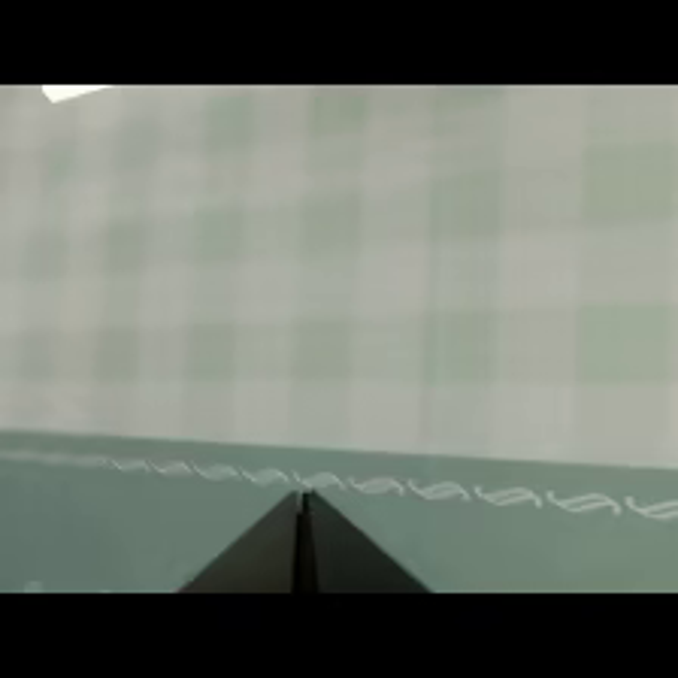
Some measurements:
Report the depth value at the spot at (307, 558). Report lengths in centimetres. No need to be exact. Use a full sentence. The spot at (307, 558) appears at a camera distance of 18 centimetres.
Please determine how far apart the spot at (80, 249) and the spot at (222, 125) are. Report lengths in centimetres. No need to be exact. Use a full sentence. The estimated distance from the spot at (222, 125) to the spot at (80, 249) is 14 centimetres.
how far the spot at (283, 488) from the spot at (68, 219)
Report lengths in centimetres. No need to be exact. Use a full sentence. A straight line from the spot at (283, 488) to the spot at (68, 219) would be 26 centimetres long.
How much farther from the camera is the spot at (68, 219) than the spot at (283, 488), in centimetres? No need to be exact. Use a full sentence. Depth-wise, the spot at (68, 219) exceeds the spot at (283, 488) by 9 centimetres.
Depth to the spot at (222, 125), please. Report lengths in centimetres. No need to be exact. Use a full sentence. The distance from the camera to the spot at (222, 125) is 45 centimetres.
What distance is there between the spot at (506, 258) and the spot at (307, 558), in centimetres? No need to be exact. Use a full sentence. As the crow flies, the spot at (506, 258) to the spot at (307, 558) is 23 centimetres.
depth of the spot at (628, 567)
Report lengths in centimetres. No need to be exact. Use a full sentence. From the viewpoint of this photo, the spot at (628, 567) is 33 centimetres away.
